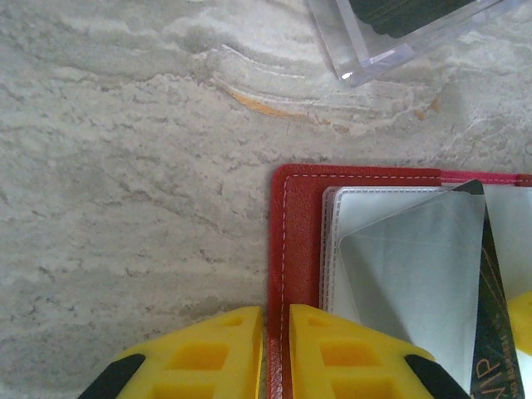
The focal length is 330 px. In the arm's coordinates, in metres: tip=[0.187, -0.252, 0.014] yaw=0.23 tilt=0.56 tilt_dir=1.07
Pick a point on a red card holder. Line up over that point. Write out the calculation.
Red card holder: at (300, 184)
Spot straight below the gripper: (274, 322)
Gap right in the image ≈ 0.008 m
Gap up in the image ≈ 0.039 m
Image right, in the arm's axes = (cos(yaw), sin(yaw)) = (cos(0.23), sin(0.23)) = (0.974, 0.228)
Image up, in the arm's axes = (-sin(yaw), cos(yaw)) = (-0.228, 0.974)
Move = gap right × image right + gap up × image up = 0.008 × (0.974, 0.228) + 0.039 × (-0.228, 0.974) = (-0.001, 0.040) m
Target = tip + move = (0.187, -0.252) + (-0.001, 0.040) = (0.186, -0.212) m
Distance to move = √((-0.001)² + 0.040²) = 0.040 m
Lined up before the move (within 0.02 m)? 0.040 ≥ 0.02, so no
